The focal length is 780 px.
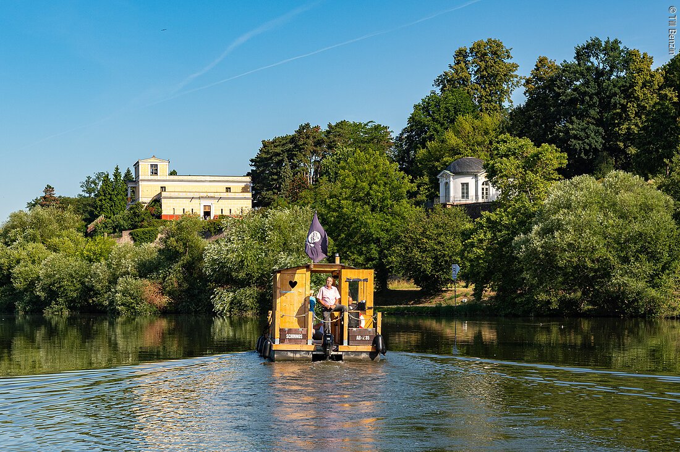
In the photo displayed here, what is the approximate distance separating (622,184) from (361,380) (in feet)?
130

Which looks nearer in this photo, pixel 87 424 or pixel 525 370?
pixel 87 424

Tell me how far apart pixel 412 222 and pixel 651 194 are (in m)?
26.3

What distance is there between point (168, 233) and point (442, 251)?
87.1 feet

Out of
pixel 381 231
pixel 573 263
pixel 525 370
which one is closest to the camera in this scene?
pixel 525 370

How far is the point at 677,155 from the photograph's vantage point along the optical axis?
62.9 m

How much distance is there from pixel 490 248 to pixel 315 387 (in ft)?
135

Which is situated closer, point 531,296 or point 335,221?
point 531,296

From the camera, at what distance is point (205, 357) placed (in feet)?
98.1

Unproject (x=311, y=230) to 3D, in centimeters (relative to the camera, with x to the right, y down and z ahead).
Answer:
(-109, 15, 2952)

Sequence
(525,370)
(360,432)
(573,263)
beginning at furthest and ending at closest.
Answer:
(573,263), (525,370), (360,432)

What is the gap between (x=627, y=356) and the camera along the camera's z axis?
2905 centimetres

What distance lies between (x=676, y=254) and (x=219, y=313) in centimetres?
3645

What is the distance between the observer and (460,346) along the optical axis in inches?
1341

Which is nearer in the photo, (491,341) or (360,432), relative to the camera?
(360,432)

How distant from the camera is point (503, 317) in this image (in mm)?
56406

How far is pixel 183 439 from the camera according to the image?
15.4 m

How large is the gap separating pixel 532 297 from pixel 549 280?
7.38 feet

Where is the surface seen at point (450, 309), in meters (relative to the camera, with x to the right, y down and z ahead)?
(8.87, 6.73, 62.53)

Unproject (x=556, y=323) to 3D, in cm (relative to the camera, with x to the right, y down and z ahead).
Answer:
(1354, 614, 4878)

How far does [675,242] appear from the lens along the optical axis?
52438 millimetres

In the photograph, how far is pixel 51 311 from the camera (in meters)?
75.9

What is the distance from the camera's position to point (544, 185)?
6125 centimetres
